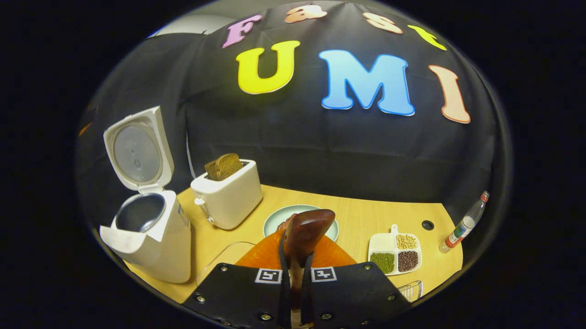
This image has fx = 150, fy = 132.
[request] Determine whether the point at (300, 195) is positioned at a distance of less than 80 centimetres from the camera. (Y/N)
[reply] Y
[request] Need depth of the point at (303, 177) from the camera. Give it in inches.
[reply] 23.7
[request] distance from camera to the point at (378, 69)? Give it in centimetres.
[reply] 34.7
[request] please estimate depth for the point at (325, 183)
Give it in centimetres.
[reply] 57.7
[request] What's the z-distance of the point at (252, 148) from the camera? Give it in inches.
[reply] 24.7
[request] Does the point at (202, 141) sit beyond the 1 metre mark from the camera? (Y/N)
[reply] N
